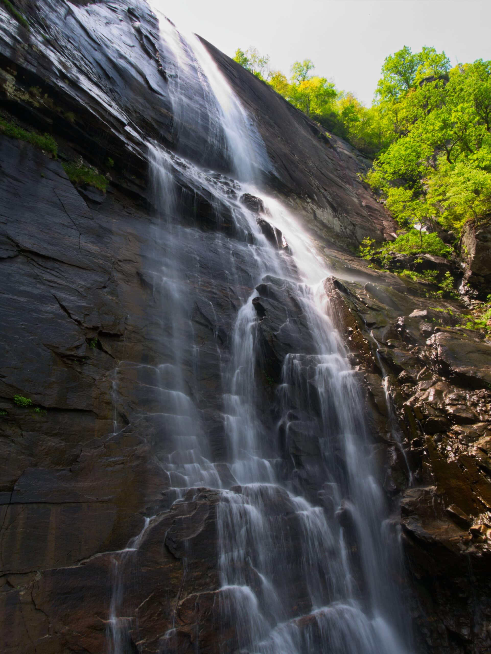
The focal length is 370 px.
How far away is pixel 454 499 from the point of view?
6727 mm

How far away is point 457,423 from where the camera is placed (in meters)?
7.59

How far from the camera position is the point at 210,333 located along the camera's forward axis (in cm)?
899

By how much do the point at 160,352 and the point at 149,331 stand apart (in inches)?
21.7

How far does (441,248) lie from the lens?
53.0 feet

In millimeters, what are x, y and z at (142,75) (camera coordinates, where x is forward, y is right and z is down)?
(15391, -4324, -10593)

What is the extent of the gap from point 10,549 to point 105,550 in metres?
1.14

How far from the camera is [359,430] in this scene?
8.34 meters

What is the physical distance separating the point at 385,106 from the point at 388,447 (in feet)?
99.7

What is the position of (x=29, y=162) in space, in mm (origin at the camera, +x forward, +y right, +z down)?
(8273, -4901, -3726)

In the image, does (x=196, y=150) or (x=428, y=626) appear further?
(x=196, y=150)

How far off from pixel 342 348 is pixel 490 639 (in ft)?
20.3

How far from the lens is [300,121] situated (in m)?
27.2

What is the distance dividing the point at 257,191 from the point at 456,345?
11607mm

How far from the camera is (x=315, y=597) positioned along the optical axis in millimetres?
6051

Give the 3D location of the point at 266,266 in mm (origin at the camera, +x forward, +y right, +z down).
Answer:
(12016, 685, -1989)

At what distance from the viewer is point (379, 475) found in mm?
7711

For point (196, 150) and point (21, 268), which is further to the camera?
point (196, 150)

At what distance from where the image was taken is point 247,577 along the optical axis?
5.67m

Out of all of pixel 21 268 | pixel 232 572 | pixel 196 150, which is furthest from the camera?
pixel 196 150

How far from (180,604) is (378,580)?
377 centimetres

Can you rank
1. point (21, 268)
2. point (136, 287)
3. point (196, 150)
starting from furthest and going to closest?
point (196, 150) > point (136, 287) > point (21, 268)

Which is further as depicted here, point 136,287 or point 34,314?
point 136,287
